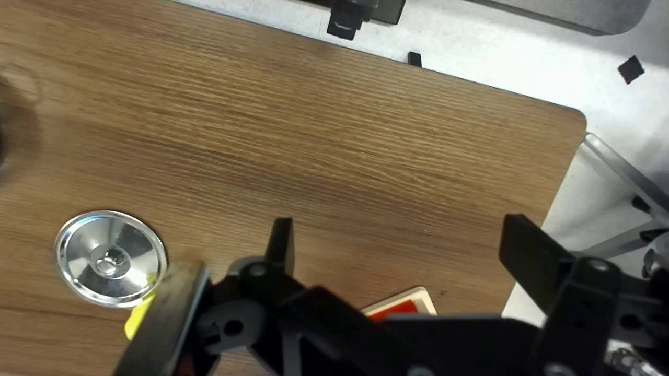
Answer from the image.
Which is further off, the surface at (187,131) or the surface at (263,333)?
the surface at (187,131)
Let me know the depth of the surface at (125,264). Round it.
around 35cm
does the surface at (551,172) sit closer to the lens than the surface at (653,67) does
yes
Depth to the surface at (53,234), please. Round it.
around 35cm
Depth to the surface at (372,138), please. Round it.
around 33cm
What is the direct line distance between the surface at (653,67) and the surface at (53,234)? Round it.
around 101cm
